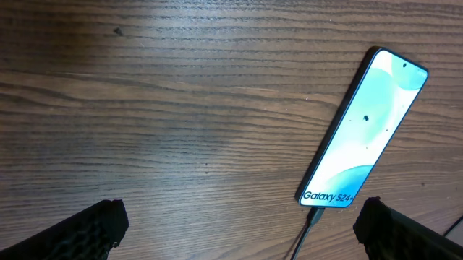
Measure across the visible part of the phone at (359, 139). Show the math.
Physical size ≈ 15.6 cm
Edge pixels: (325, 207), (401, 57)
Size in pixels = √((401 − 325)² + (207 − 57)²) = 168 px
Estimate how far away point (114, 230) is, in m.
0.090
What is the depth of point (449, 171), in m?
0.323
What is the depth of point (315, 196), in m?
0.233
